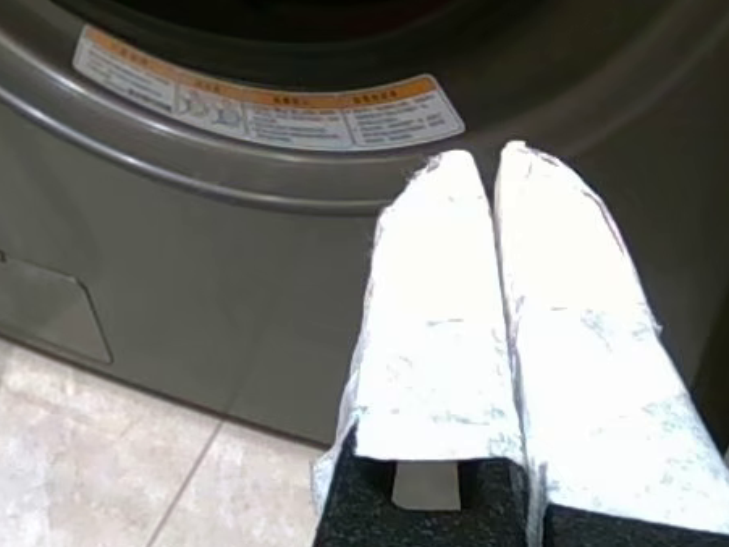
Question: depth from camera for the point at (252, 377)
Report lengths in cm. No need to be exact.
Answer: 79 cm or so.

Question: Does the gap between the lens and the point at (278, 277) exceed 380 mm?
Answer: Yes.

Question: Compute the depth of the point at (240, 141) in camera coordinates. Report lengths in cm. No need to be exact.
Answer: I'd say 62 cm.

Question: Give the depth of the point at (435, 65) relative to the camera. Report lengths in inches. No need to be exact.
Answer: 22 in or so.

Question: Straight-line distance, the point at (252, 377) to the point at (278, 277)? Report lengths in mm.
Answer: Close to 135 mm.

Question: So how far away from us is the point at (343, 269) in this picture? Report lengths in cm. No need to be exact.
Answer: I'd estimate 65 cm.

